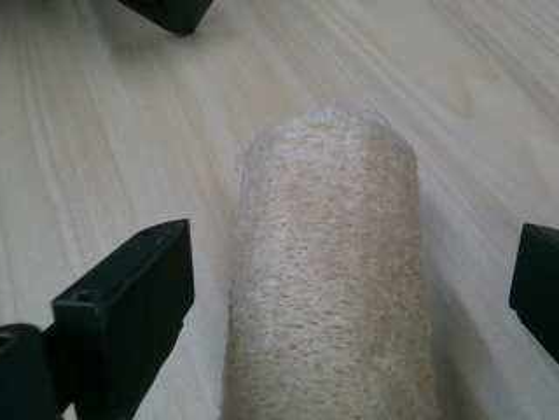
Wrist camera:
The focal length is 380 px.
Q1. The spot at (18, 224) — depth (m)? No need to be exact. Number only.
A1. 0.15

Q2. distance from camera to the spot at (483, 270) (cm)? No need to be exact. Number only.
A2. 12

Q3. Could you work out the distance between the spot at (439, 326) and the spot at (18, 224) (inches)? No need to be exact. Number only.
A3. 6

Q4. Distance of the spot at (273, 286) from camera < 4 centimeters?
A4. No.

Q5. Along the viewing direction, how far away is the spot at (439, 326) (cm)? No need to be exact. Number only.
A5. 11

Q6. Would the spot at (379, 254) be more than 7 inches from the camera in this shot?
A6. No.

